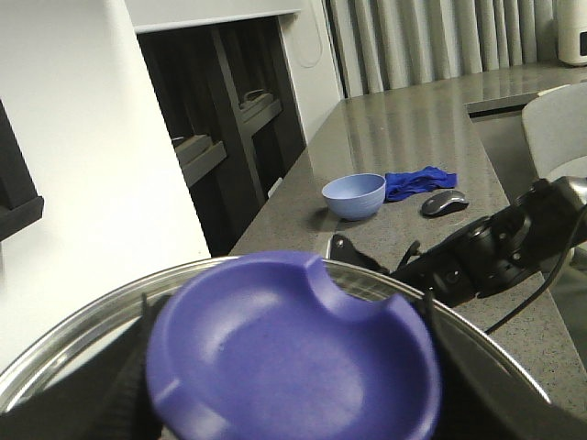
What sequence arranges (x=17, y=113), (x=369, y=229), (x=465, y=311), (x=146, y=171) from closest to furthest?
(x=17, y=113) → (x=465, y=311) → (x=146, y=171) → (x=369, y=229)

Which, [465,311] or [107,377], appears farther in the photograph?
[465,311]

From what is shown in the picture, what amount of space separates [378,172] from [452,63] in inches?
54.66

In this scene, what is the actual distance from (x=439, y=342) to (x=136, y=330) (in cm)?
5.9

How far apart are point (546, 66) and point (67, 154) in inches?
86.89

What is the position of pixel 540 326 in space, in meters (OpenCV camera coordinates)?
(0.322, 0.163, 0.596)

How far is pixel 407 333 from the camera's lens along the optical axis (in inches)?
3.47

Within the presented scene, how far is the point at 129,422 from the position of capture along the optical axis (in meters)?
0.077

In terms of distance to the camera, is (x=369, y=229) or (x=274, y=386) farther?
(x=369, y=229)

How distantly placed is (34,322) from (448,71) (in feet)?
7.555

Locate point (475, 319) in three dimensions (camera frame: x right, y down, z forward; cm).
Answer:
(25.4, 16.5, 63.9)

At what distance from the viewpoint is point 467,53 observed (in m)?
2.329

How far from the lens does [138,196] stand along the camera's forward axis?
0.727 m

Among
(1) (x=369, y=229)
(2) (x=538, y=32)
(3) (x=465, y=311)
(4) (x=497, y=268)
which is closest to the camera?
(4) (x=497, y=268)

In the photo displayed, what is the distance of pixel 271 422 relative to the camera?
0.268ft

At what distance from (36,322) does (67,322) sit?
409 millimetres

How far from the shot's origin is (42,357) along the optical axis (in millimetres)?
171

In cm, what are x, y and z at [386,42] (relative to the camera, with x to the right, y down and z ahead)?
(49.1, -84.4, 241.3)

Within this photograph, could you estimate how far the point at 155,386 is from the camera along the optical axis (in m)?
0.079

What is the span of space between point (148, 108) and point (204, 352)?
0.757 meters

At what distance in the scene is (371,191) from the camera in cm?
104.0

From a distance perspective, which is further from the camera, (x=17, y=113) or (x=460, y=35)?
(x=460, y=35)

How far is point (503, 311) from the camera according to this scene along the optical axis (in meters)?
0.643
